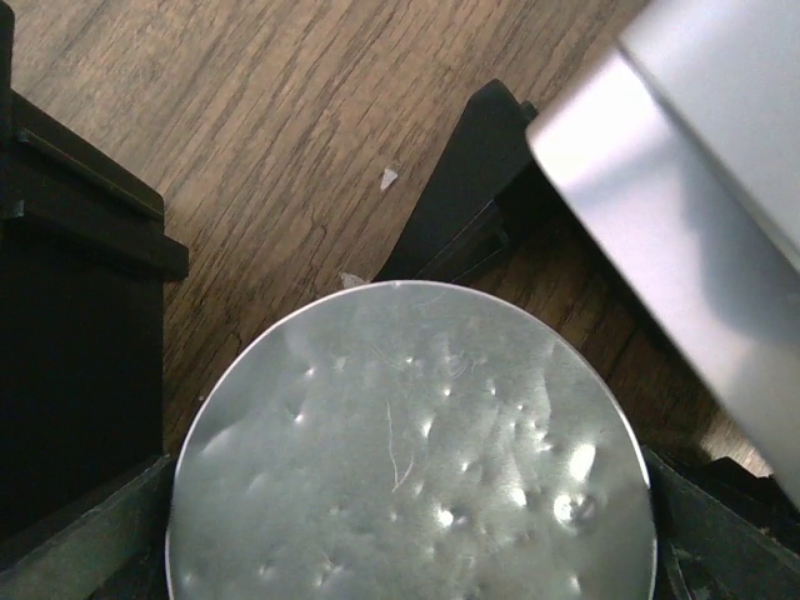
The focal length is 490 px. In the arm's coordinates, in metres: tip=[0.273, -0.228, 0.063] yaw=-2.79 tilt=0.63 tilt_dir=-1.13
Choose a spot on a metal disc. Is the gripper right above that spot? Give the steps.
Metal disc: pixel (409, 443)
Going straight down, the gripper lands at: (408, 482)
Gap right in the image ≈ 0.001 m
Gap up in the image ≈ 0.008 m
Image right, in the arm's axes = (cos(yaw), sin(yaw)) = (cos(-2.79), sin(-2.79)) = (-0.939, -0.344)
Image up, in the arm's axes = (-sin(yaw), cos(yaw)) = (0.344, -0.939)
Move = gap right * image right + gap up * image up = 0.001 * (-0.939, -0.344) + 0.008 * (0.344, -0.939) = (0.002, -0.008) m
Goal = tip + move = (0.273, -0.228) + (0.002, -0.008) = (0.275, -0.236) m
Length of the move = sqrt(0.002^2 + (-0.008)^2) = 0.008 m
Lined up (within 0.02 m)? 0.008 < 0.02, so yes
